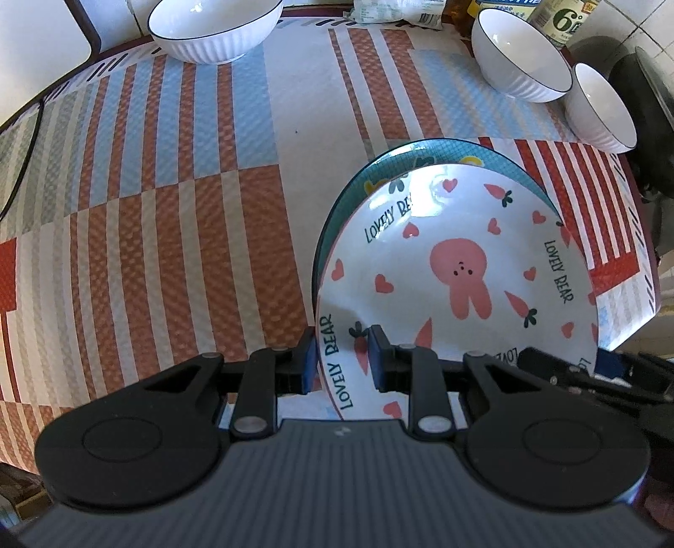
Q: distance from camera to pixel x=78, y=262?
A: Approximately 0.184 m.
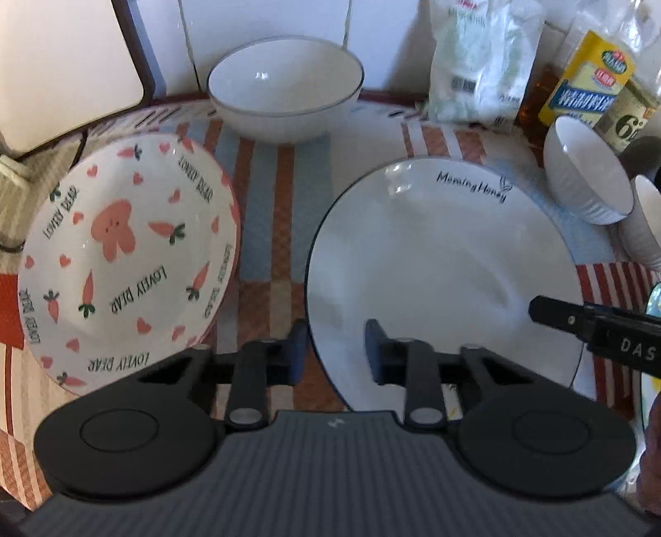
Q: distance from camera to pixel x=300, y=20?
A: Approximately 0.216 m.
